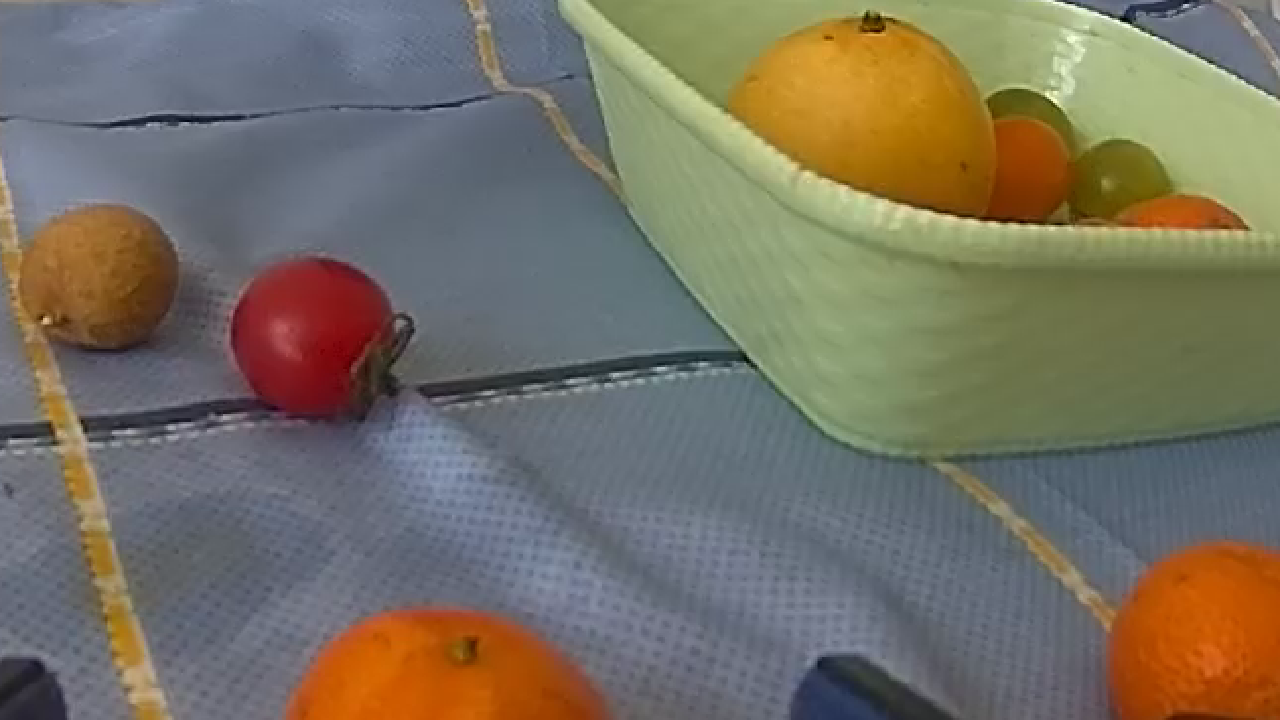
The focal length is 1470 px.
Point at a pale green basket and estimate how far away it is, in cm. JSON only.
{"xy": [1004, 344], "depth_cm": 23.9}
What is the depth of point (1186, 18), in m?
0.51
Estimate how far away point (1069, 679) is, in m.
0.21
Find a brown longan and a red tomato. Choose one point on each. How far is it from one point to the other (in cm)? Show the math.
Brown longan: at (97, 279), depth ≈ 26.0 cm
Red tomato: at (310, 332), depth ≈ 24.6 cm
Offset in the image plane ≈ 4.1 cm
Depth offset = 26.0 - 24.6 = 1.4 cm
Straight-line distance = √(offset in the image plane² + depth offset²) = √(4.1² + 1.4²) = 4.3 cm
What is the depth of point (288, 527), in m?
0.23
